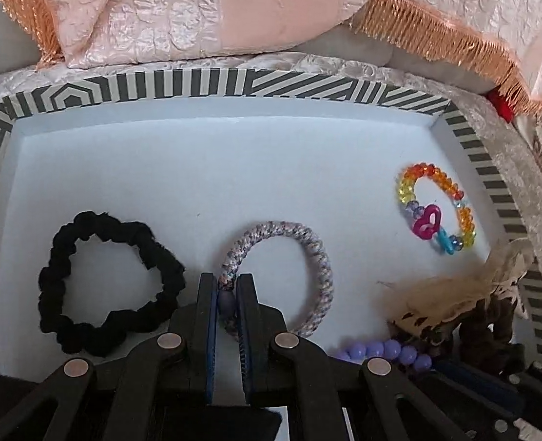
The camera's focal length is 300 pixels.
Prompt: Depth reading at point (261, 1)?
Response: about 18.8 centimeters

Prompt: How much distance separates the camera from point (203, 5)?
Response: about 18.5 centimeters

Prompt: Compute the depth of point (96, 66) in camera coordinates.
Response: about 19.2 centimeters

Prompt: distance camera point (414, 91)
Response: about 19.7 centimeters

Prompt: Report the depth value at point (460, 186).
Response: about 21.3 centimeters

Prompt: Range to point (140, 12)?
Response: about 17.9 centimeters

